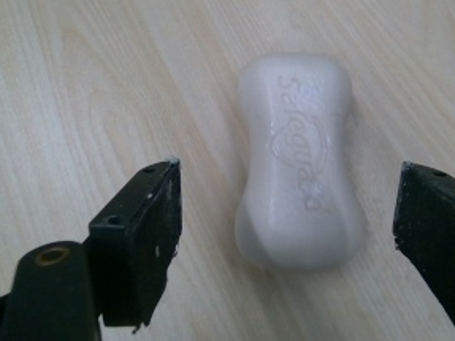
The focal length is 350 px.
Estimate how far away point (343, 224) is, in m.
0.13
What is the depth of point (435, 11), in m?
0.19
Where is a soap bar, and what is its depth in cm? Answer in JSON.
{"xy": [297, 160], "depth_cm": 13.2}
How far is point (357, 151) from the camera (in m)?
0.17
